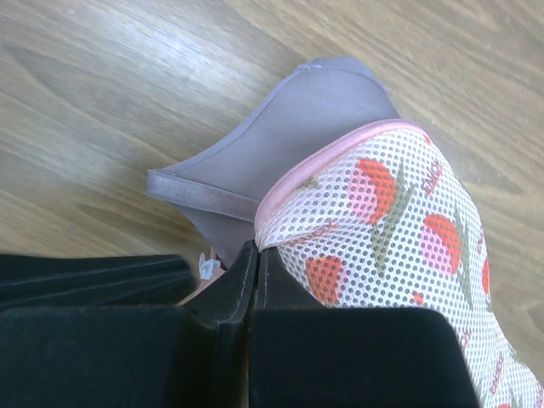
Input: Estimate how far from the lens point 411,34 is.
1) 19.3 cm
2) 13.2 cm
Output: 1
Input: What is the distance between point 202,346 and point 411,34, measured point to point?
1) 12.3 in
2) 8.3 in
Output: 2
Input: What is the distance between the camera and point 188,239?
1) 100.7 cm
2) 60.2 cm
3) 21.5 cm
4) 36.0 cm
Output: 3
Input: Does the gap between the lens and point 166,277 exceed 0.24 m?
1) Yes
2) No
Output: 2
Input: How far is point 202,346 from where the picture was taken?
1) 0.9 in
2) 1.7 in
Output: 2
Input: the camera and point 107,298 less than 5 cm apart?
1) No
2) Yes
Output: 1
